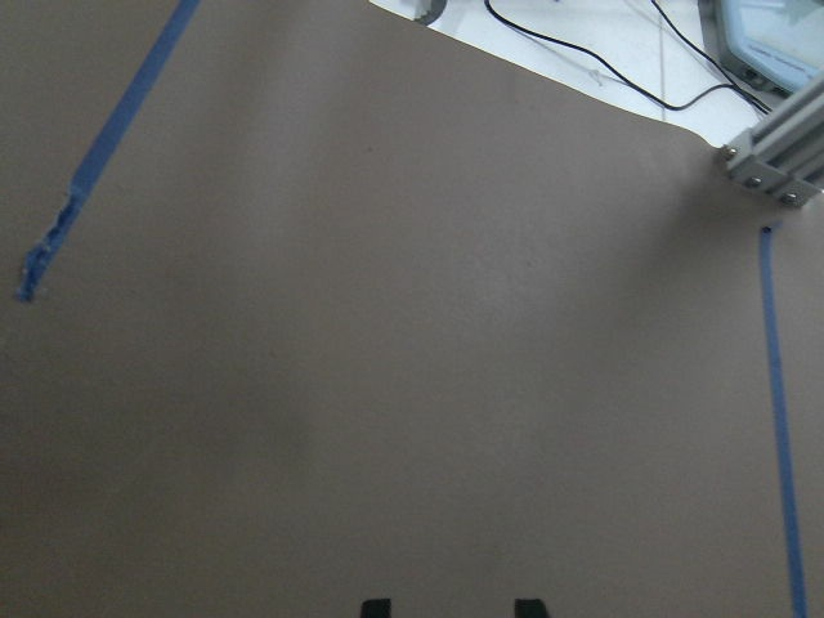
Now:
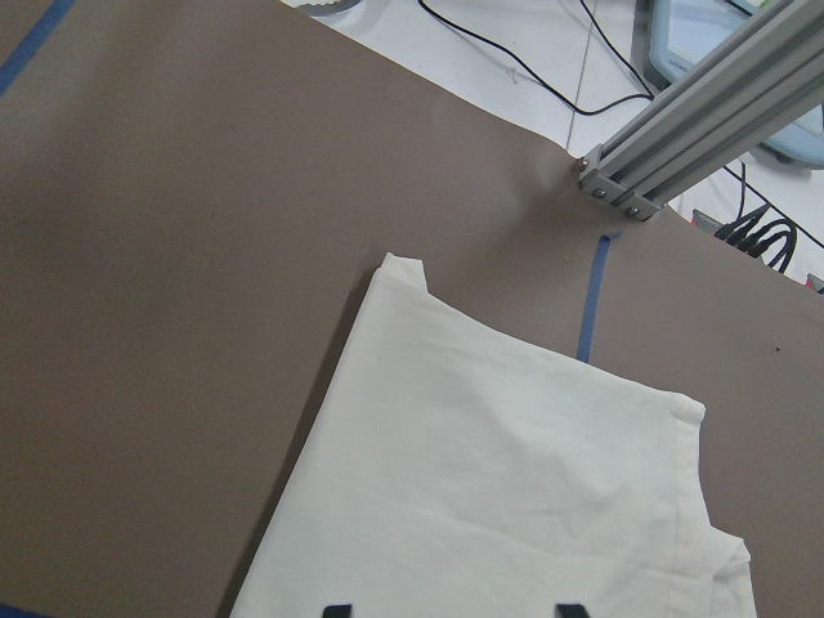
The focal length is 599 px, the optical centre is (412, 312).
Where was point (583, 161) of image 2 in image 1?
[729, 149]
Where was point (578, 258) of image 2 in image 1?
[745, 254]
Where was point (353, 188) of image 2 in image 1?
[507, 201]
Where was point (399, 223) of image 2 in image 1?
[561, 234]
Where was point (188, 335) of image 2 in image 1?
[374, 384]
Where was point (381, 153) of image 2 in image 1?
[526, 161]
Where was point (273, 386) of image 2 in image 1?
[475, 434]
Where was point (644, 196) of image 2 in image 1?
[805, 179]
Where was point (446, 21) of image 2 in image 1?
[519, 28]
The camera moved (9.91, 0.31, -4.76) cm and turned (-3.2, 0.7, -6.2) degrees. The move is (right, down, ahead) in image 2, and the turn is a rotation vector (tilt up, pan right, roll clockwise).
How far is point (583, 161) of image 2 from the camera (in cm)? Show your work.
Same point in image 1: (729, 149)
Lens distortion: small
With the camera's turn undone = (729, 149) rotated by (3.2, -0.7, 6.2) degrees = (742, 149)
Disparity in x = 742 - 583 = 159 px
Pixels from centre = 742 - 412 = 330 px
Depth = (focal length · move right - pixels from centre · move ahead) / disparity = (599 · 9.91 - 330 · (-4.76)) / 159 = (5936.09 - (-1570.8)) / 159 = 7506.89 / 159 = 47.2 cm
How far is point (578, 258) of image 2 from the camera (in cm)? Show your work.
Same point in image 1: (745, 254)
Lens distortion: small
With the camera's turn undone = (745, 254) rotated by (3.2, -0.7, 6.2) degrees = (743, 257)
Disparity in x = 743 - 578 = 165 px
Pixels from centre = 743 - 412 = 331 px
Depth = (focal length · move right - pixels from centre · move ahead) / disparity = (599 · 9.91 - 331 · (-4.76)) / 165 = (5936.09 - (-1575.56)) / 165 = 7511.65 / 165 = 45.5 cm
